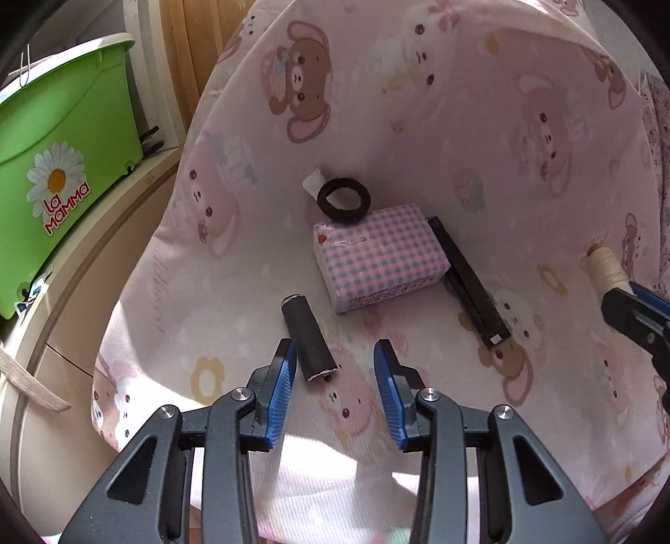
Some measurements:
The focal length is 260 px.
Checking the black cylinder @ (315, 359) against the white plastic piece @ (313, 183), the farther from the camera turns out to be the white plastic piece.
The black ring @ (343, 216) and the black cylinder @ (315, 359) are 8.3 centimetres apart.
